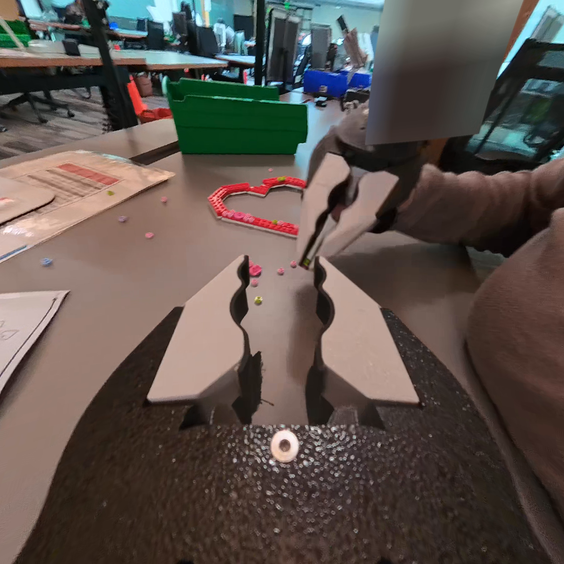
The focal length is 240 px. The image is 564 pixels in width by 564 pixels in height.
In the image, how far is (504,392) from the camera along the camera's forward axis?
17.7 centimetres

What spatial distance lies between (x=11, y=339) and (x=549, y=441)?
0.381 m

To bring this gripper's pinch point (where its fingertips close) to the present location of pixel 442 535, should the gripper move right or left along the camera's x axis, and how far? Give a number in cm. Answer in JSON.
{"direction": "right", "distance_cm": 2.6}

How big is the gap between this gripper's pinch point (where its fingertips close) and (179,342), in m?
0.089

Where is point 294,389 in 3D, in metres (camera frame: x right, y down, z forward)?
(0.010, 0.084, 0.187)

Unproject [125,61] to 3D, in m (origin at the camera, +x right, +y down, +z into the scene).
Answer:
(-1.024, -1.445, 1.548)

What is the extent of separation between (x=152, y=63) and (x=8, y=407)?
2504mm

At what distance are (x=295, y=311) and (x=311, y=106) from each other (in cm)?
139.1

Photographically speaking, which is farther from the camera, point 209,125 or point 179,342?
point 209,125

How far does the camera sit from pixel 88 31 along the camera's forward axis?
3.895 m

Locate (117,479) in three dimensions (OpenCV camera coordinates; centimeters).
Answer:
(-3.1, 3.8, 4.5)

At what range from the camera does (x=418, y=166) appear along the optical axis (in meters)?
0.191

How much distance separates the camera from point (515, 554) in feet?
0.131

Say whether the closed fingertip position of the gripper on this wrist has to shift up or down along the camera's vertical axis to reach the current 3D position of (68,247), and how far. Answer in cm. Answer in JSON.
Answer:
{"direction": "up", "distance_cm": 2.4}

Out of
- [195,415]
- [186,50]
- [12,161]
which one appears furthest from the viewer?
[186,50]

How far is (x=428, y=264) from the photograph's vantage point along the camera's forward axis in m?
0.324

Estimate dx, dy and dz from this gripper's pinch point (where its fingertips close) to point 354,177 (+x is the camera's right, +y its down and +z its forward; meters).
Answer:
(0.068, -0.084, 0.072)

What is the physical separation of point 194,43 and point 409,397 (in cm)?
579.9

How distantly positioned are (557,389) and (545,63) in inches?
59.48

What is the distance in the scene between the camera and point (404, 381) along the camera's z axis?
6.7cm

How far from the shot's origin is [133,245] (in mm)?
284

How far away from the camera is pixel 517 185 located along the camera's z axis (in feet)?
0.887

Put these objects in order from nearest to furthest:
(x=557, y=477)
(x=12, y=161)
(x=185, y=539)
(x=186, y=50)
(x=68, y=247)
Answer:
(x=185, y=539)
(x=557, y=477)
(x=68, y=247)
(x=12, y=161)
(x=186, y=50)

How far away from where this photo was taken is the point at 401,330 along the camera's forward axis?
8.3 centimetres

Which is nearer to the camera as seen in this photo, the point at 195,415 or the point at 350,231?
the point at 195,415

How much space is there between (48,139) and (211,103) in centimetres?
319.2

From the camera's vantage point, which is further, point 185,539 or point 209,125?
point 209,125
